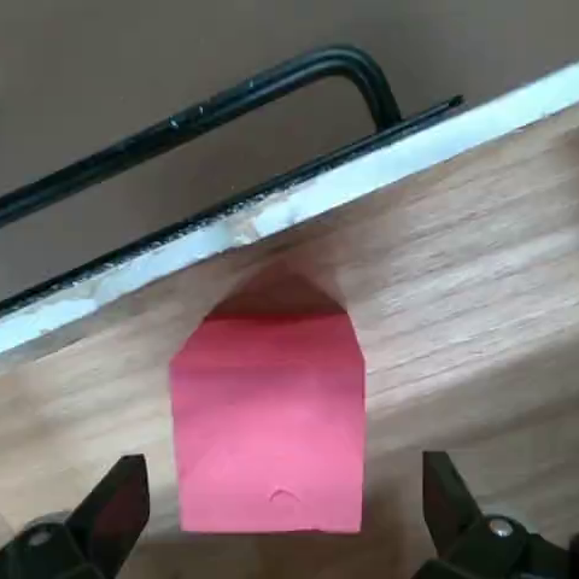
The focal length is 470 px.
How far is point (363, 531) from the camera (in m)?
0.223
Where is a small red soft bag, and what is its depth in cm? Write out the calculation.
Pixel: (270, 423)
Edge pixels: (174, 420), (364, 420)
Size in the image = 364 - 174 = 190 px
Real size ~ 5.7 cm
Depth = focal length * real size / size in the image = 470 * 5.7 / 190 = 14.1 cm
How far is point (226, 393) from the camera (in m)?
0.138
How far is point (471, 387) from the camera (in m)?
0.206
